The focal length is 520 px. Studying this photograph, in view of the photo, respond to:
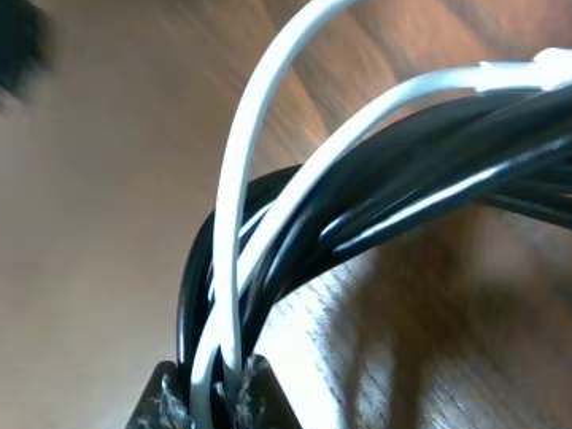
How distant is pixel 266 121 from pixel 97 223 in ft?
0.21

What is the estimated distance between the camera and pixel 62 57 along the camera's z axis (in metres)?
0.15

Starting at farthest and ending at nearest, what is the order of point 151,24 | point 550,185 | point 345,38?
1. point 151,24
2. point 345,38
3. point 550,185

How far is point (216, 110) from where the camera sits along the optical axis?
0.13 metres

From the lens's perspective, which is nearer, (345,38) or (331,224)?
(331,224)

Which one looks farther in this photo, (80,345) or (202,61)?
(80,345)

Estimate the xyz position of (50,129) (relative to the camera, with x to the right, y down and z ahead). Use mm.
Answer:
(-77, -28, 158)

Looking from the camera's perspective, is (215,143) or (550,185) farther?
(215,143)

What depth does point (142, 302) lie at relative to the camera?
0.14 m

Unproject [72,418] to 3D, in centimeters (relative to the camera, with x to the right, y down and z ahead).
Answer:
(-6.8, 6.6, 15.4)

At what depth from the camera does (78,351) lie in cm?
15.3

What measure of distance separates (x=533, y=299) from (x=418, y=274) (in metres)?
0.02

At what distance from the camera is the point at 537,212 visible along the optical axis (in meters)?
0.09

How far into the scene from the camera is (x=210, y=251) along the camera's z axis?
94mm

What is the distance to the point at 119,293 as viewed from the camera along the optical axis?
144mm

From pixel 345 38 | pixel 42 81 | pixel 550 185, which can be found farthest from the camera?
pixel 42 81

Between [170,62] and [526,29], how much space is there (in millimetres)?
81

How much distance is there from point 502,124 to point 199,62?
75 millimetres

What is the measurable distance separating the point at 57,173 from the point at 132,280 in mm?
46

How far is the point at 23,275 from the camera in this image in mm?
166

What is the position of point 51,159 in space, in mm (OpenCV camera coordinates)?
(-76, -18, 158)

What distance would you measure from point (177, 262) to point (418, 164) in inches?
2.81

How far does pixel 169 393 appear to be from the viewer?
0.08 m
